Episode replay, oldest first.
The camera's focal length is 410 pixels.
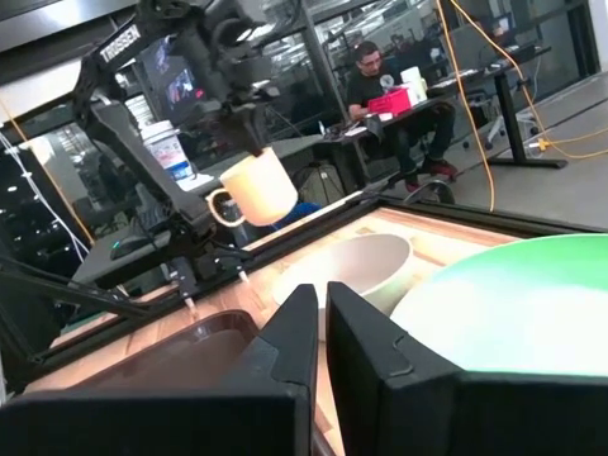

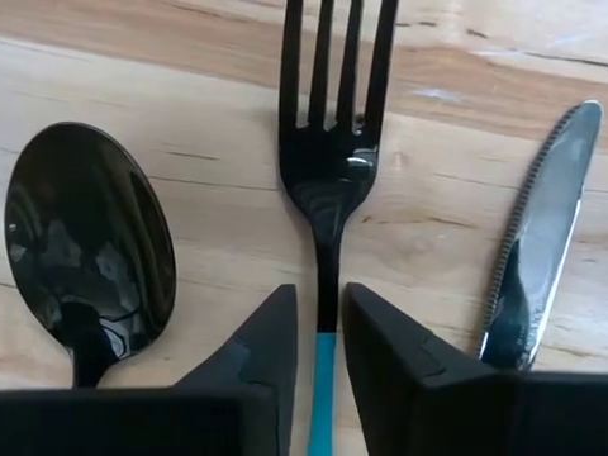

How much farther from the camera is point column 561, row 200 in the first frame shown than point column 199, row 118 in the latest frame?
2.400 m
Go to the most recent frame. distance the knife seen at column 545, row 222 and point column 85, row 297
approximately 0.115 m
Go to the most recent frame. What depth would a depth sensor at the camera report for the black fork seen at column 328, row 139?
approximately 0.102 m
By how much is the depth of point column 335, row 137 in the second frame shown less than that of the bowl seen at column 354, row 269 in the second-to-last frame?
0.459 m
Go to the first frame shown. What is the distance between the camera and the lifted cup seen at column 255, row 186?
approximately 0.575 m
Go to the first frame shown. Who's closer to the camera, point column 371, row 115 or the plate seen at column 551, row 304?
the plate seen at column 551, row 304
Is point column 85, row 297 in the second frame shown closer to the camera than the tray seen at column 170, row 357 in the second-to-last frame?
yes
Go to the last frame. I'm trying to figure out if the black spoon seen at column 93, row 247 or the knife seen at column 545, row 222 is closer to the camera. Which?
the black spoon
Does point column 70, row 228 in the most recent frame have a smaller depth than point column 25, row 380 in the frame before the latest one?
yes
